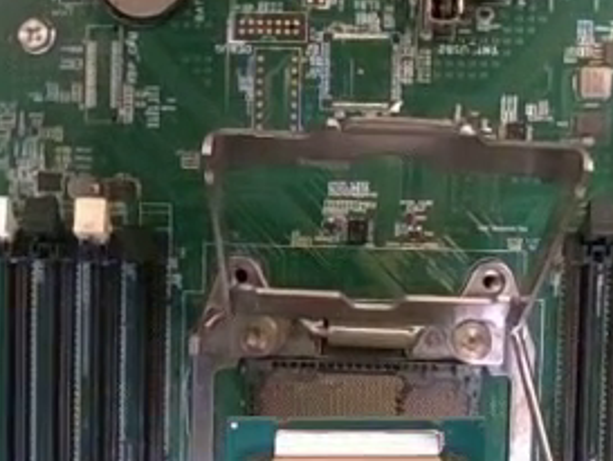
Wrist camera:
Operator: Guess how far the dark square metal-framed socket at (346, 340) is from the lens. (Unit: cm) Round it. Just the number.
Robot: 19
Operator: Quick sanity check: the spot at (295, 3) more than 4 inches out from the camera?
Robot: yes
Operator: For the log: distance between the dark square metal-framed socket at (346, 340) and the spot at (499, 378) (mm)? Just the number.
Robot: 35
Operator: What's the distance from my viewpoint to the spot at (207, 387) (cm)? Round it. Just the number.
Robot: 20
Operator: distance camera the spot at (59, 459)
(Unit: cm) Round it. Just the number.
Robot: 20
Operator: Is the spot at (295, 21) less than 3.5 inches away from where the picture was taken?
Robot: no
